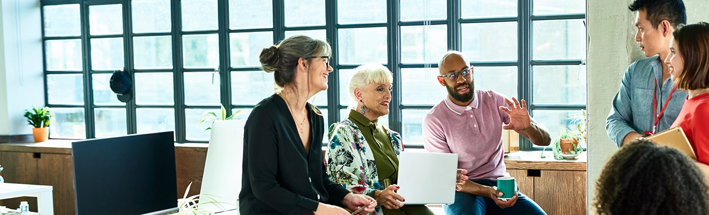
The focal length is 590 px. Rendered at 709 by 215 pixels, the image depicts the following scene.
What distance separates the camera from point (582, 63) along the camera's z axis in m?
4.04

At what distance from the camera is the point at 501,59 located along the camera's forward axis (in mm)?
4242

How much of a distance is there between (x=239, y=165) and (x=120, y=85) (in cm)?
248

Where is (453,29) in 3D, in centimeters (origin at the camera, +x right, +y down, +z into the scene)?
(72, -57, 427)

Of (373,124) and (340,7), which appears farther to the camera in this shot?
(340,7)

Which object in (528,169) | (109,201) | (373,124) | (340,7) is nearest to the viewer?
(109,201)

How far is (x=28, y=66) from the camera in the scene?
5402 millimetres

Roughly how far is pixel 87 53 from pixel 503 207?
4193mm

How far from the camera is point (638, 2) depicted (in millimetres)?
2076

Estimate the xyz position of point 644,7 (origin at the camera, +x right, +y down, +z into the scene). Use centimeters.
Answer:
(102, -35, 205)

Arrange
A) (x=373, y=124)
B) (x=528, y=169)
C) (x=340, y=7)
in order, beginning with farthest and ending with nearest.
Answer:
(x=340, y=7) → (x=528, y=169) → (x=373, y=124)

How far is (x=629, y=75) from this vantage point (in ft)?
7.27

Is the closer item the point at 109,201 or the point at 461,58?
the point at 109,201

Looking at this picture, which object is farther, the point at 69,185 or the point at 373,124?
the point at 69,185

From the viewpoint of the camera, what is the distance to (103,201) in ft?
7.41

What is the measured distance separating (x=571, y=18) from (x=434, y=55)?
983 mm

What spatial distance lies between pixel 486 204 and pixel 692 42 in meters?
1.31

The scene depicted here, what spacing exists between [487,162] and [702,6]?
3.76 feet

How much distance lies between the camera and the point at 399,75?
4.44m

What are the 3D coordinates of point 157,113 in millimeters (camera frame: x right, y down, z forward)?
(-1748, 52, 5195)

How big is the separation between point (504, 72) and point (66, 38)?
3953 mm

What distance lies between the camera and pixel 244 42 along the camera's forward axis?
4.84 m

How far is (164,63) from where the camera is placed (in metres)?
5.11
